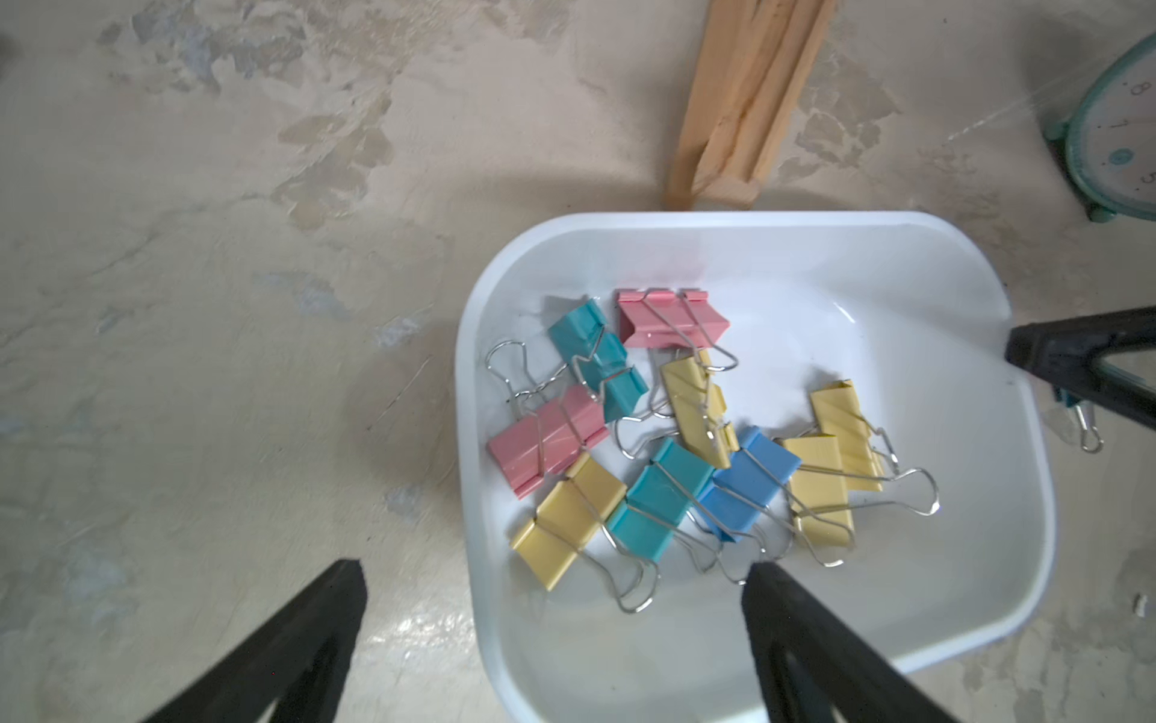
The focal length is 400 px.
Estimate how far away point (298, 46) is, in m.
0.18
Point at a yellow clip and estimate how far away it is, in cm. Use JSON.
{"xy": [684, 375], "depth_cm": 19.2}
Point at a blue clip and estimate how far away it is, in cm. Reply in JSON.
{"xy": [580, 335], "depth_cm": 18.2}
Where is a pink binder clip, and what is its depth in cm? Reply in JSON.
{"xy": [664, 317], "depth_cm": 19.1}
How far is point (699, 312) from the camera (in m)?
0.20
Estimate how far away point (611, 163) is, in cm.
21.5
